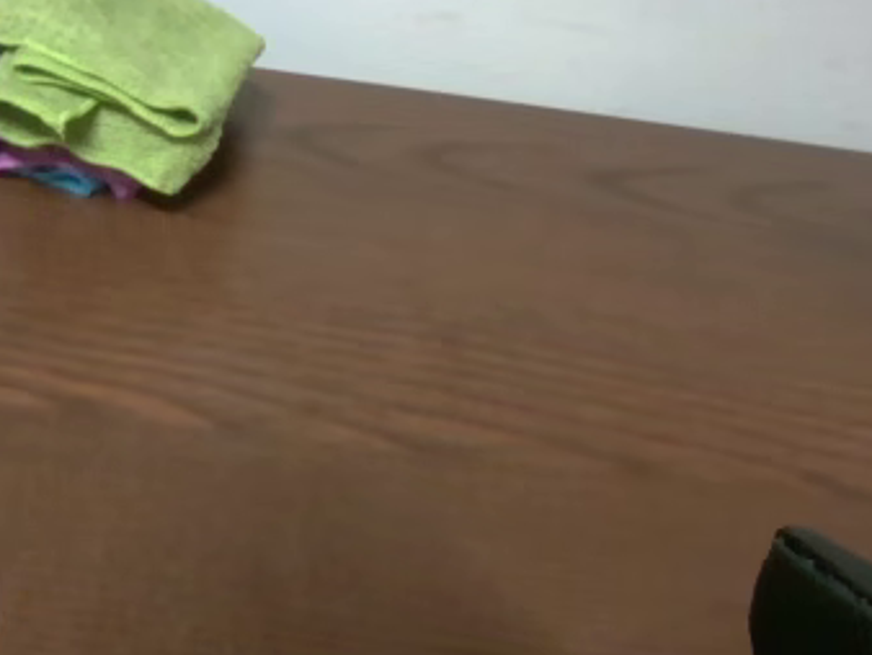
Operator: Question for the scene: gripper goes 700 millimetres ahead in its facing direction — is the green cloth at (114, 63) still beyond it? Answer yes or no.
Robot: No
Operator: Need the left-right offset of the green cloth at (114, 63) wrt the fingertips.
Robot: 121 millimetres to the left
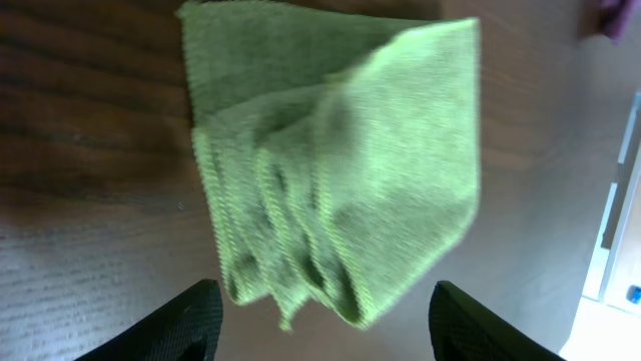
Operator: Question for the scene: gripper goes 100 millimetres ahead in its facing direction — is the green cloth at (335, 93) still beyond it? Answer yes or no.
Robot: No
Operator: Need the left-right offset of the green cloth at (335, 93) wrt the fingertips.
Robot: 5 millimetres to the right
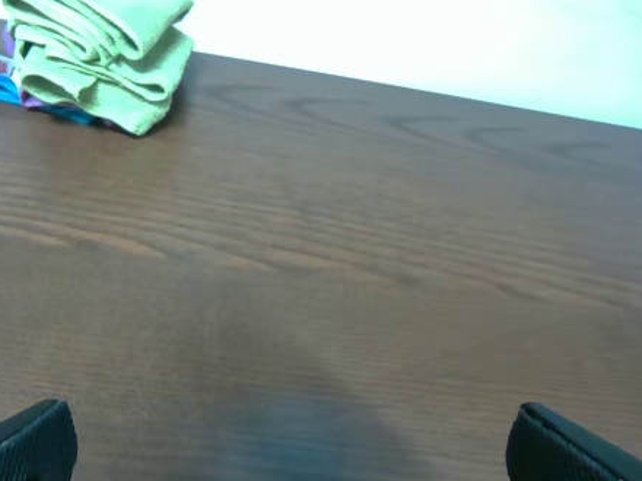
Operator: Question for the scene: gripper goes 260 millimetres ahead in its facing direction — is the green cloth at (104, 51) still beyond it? Answer yes or no.
Robot: Yes
Operator: Need the left-right offset of the green cloth at (104, 51) wrt the fingertips.
Robot: 143 millimetres to the left
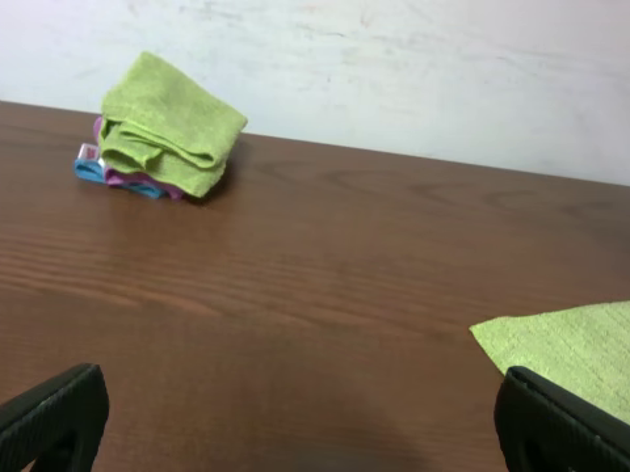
Operator: Question for the scene: gripper goes 200 millimetres ahead in its facing direction — is the green cloth at (171, 126) still beyond it? Answer yes or no.
Robot: Yes
Operator: Need the left-right offset of the green cloth at (171, 126) wrt the fingertips.
Robot: 122 millimetres to the left
